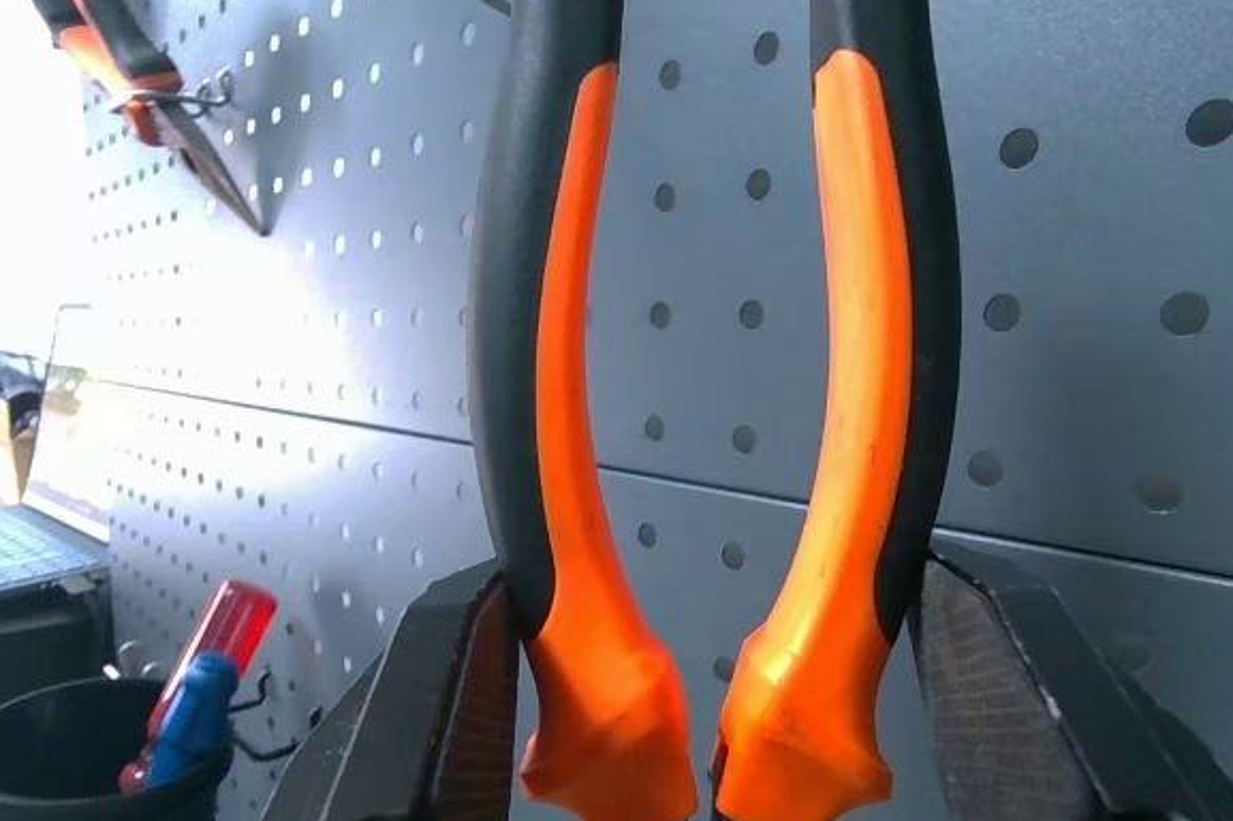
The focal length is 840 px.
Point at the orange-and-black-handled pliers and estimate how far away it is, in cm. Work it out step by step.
Position in the image: (95, 26)
Opposite edges: (131, 123), (183, 82)
Apparent span = √((183 − 131)² + (123 − 82)²) = 66 px
Actual span ≈ 2.5 cm
Distance = focal length × actual span ÷ apparent span = 840 × 2.5 ÷ 66 = 31.8 cm
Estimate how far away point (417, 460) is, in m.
0.25
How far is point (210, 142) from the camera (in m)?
0.32
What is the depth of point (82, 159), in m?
0.49
